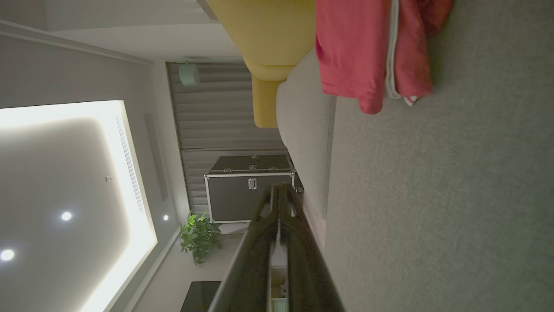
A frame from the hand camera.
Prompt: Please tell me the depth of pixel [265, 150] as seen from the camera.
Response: 3.78 m

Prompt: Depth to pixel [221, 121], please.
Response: 3.59 m

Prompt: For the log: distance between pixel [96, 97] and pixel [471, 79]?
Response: 3.09 m

